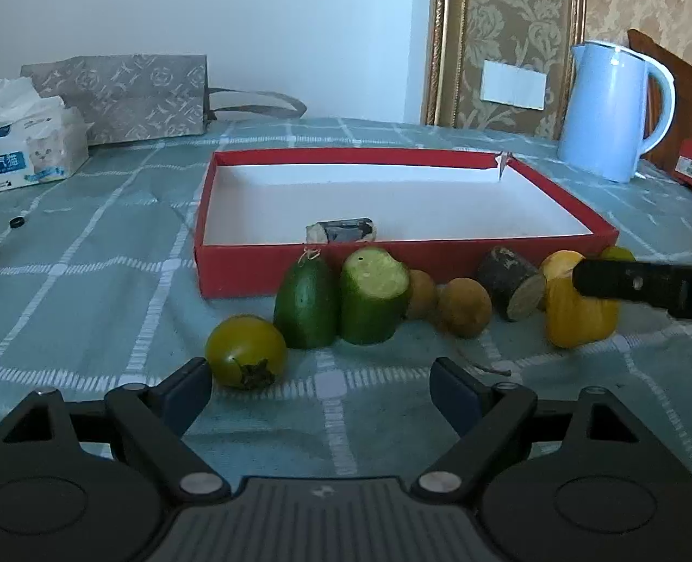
From the camera's point of view, how much farther is the spot at <485, 218> than the spot at <347, 312>? -> 155mm
From the camera's point of view, which is nearer: the spot at <149, 449> or the spot at <440, 302>? -> The spot at <149, 449>
How far back from the lens is the spot at <554, 11>? -> 690mm
For this image, determine the depth of the spot at <579, 345>. -> 200mm
Estimate, in the real 3D scene, the distance from the spot at <149, 449> to the spot at <554, 11>. -> 1035mm
I'd like the distance from the camera to the spot at <504, 150>. -> 617mm
